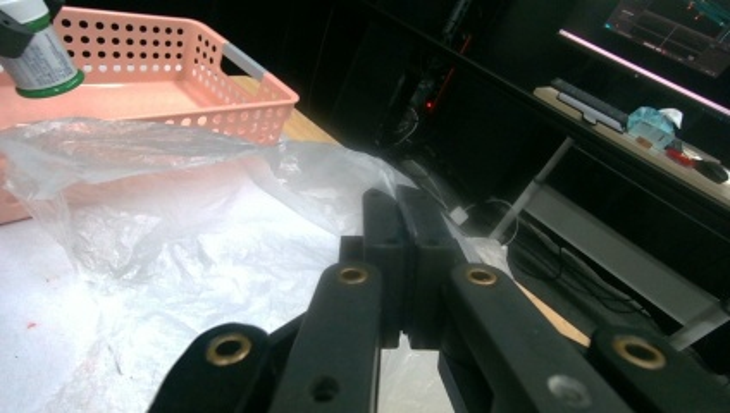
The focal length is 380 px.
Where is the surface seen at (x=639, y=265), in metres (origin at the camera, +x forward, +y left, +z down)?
(1.420, -1.053, 0.228)

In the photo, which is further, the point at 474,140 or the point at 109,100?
the point at 474,140

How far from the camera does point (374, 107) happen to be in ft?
5.301

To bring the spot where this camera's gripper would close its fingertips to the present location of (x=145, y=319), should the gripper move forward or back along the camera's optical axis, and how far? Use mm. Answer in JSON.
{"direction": "forward", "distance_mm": 136}

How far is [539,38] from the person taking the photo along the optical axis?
5.375 feet

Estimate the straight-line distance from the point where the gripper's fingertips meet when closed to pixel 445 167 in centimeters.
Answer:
196.1

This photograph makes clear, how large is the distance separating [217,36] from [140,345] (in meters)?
0.376

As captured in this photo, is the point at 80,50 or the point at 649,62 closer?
the point at 80,50

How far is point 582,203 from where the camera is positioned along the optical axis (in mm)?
1496

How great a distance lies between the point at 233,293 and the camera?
0.277 metres

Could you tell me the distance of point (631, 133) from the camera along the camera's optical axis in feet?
3.485

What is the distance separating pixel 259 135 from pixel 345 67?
1.123 m

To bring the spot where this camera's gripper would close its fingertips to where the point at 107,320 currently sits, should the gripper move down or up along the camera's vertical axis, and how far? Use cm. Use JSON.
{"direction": "down", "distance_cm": 6.8}

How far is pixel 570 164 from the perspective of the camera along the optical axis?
4.822 ft

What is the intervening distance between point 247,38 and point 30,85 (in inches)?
45.59

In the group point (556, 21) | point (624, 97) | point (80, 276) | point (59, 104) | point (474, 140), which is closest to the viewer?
point (80, 276)

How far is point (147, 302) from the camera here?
0.256 meters

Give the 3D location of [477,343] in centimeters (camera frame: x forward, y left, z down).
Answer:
(6.1, -1.8, 2.2)

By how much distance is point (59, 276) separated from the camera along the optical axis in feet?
0.825

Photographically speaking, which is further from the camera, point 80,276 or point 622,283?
point 622,283

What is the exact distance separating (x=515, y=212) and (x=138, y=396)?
5.173ft

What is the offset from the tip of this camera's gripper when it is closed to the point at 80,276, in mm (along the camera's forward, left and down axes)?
(143, 204, 42)

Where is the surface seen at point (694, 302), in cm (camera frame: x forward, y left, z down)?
(132.8, -118.1, 34.3)

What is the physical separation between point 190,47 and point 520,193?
1448 mm

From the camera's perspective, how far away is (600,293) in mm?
1735

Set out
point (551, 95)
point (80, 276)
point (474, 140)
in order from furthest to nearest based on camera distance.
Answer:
point (474, 140)
point (551, 95)
point (80, 276)

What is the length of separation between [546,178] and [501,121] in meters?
0.338
